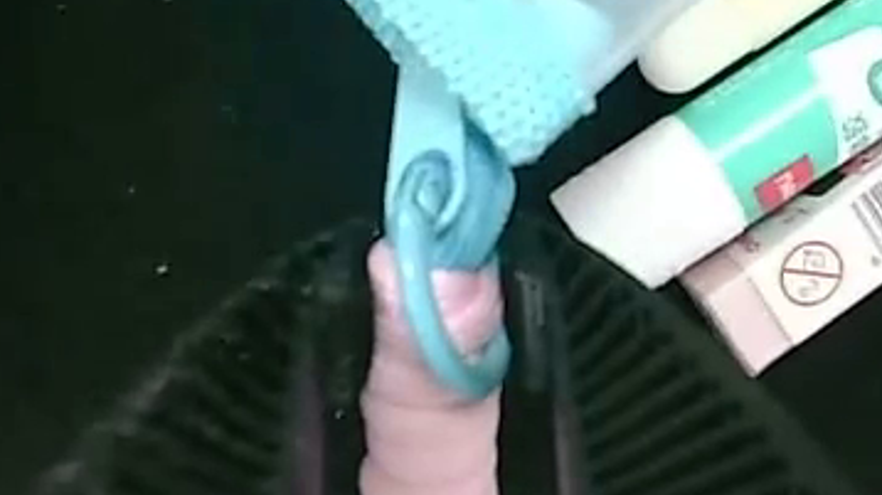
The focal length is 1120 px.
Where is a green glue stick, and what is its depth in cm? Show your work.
Location: (715, 166)
Opposite edges: (791, 34), (864, 146)
Apparent size = sqrt((864 - 791)^2 + (146 - 34)^2) = 134 px
Actual size: about 2.0 cm
Distance = focal length * actual size / apparent size = 1120 * 2.0 / 134 = 16.7 cm
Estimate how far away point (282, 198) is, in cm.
16.7
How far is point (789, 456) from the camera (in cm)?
9.2
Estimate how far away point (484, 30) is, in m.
0.121
